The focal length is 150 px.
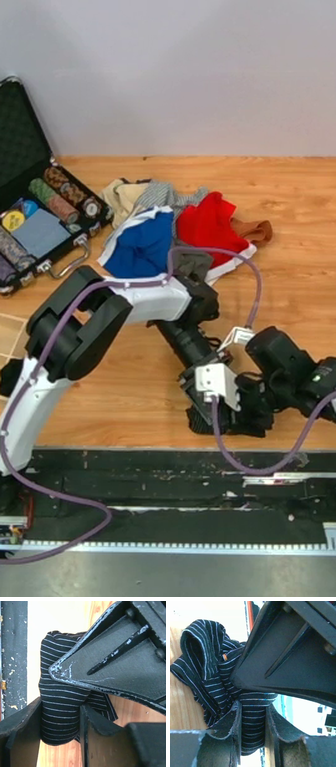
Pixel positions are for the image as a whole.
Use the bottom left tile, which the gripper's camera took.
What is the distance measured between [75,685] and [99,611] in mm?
92

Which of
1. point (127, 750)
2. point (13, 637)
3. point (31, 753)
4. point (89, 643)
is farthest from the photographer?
point (13, 637)

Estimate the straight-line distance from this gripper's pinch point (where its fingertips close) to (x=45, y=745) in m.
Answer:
0.064

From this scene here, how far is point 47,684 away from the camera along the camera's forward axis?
0.120 meters

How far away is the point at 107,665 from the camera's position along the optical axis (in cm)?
10.4

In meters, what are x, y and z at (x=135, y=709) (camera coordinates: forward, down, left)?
(0.175, 0.029, -0.059)

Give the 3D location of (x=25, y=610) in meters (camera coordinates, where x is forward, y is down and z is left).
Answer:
(0.168, -0.088, 0.068)

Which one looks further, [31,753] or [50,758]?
[50,758]

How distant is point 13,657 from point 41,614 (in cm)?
6.2

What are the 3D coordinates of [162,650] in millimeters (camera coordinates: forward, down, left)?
(85, -18, -43)

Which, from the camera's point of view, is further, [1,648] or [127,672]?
[1,648]

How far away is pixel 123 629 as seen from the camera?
0.322 ft

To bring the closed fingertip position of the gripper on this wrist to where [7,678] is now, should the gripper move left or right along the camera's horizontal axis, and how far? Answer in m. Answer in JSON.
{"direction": "left", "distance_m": 0.072}

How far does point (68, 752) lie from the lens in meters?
0.176

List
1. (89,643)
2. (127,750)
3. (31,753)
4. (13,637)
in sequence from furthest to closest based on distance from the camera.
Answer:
(13,637) → (89,643) → (31,753) → (127,750)

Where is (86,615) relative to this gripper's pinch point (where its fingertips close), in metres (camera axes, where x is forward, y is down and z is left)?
(0.009, -0.089, -0.026)

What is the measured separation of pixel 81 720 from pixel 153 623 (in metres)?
0.065

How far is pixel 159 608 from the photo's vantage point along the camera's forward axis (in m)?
0.079

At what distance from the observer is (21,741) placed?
0.208 feet

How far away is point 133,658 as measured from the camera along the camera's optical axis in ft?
0.319

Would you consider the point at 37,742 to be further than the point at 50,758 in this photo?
No

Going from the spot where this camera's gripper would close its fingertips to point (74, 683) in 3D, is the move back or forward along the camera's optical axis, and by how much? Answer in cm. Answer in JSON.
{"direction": "back", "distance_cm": 3.6}

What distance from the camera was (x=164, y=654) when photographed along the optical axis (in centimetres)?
8.5

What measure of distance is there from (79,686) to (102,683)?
1.8 centimetres

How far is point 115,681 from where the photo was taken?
4.02 inches

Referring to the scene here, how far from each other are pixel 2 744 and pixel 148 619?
0.290ft

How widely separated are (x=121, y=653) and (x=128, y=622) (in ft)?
0.066
